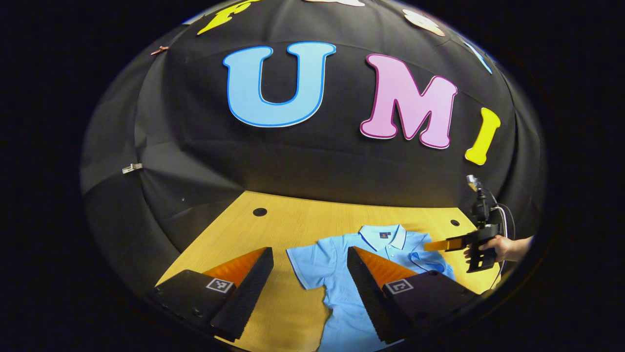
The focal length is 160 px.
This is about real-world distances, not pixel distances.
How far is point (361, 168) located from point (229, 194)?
0.559 m

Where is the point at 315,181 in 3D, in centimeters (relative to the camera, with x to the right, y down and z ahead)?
(1.4, 1.1, 55.9)

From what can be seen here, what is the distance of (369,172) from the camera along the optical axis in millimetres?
497

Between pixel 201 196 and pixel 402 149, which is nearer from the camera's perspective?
pixel 402 149

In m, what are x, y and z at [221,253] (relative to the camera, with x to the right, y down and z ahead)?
(-0.255, 0.241, 0.340)

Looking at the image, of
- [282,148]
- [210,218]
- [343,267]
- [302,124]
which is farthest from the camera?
[210,218]

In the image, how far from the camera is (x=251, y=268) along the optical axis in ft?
0.318

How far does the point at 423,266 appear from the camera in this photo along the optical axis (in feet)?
0.969

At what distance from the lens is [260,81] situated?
0.333 meters

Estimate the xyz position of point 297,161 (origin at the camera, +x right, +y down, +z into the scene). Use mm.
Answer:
(-46, -64, 499)

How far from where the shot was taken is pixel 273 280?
0.293m

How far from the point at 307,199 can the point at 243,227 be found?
0.295 m

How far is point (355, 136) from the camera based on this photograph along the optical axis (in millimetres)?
416

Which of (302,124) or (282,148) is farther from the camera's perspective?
(282,148)

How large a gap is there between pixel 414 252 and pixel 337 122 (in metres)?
0.502

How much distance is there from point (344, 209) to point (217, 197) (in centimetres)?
56.1

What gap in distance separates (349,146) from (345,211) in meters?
0.292

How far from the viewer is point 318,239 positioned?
1.462 ft

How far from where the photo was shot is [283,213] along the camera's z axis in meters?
0.556

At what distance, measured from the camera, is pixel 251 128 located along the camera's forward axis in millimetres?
421

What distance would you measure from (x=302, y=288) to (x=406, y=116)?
1.900 feet

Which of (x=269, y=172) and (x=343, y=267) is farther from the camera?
(x=269, y=172)

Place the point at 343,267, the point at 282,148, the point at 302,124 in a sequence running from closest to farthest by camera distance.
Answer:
1. the point at 343,267
2. the point at 302,124
3. the point at 282,148
